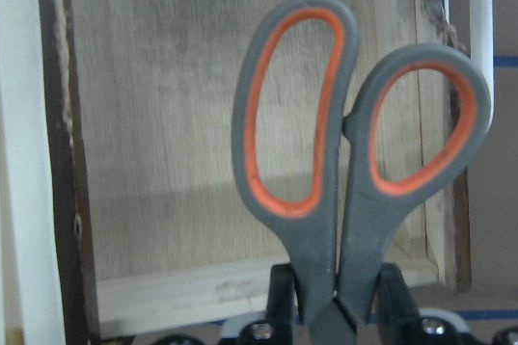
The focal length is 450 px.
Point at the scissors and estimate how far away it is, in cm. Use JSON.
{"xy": [334, 294], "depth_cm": 14.6}
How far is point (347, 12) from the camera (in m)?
0.14
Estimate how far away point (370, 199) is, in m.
0.14
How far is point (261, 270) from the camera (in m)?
0.27
